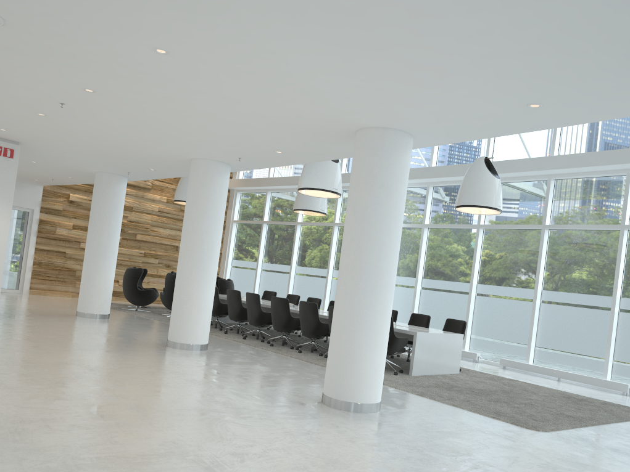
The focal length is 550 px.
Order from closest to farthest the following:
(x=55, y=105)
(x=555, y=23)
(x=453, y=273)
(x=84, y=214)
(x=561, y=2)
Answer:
(x=561, y=2)
(x=555, y=23)
(x=55, y=105)
(x=453, y=273)
(x=84, y=214)

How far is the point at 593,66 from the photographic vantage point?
3.98 m

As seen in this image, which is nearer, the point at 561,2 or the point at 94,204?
the point at 561,2

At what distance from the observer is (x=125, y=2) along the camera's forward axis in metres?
3.93

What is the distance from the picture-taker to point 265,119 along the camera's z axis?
6328mm

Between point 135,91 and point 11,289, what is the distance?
1170 centimetres

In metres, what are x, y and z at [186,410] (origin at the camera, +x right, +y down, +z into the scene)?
(-1.20, 1.62, 4.97)

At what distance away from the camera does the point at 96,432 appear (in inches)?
159

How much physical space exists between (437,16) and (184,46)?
2096 millimetres

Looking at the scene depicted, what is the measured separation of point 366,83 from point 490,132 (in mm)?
1661

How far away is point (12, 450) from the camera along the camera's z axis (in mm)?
3466

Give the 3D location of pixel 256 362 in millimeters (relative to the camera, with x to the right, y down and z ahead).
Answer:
(-893, 1952, 8313)

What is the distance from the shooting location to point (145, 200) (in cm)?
1767

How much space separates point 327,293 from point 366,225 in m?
10.5

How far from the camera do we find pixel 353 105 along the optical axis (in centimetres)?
546

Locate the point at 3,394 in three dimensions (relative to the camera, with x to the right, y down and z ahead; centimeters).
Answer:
(-276, 140, 477)

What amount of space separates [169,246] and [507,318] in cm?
1107

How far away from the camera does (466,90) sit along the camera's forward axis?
4717 mm

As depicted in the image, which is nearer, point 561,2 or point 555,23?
point 561,2

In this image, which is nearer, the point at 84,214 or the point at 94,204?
the point at 94,204

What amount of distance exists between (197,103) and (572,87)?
370 cm

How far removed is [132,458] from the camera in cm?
359

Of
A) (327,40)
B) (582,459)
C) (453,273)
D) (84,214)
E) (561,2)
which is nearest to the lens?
(561,2)
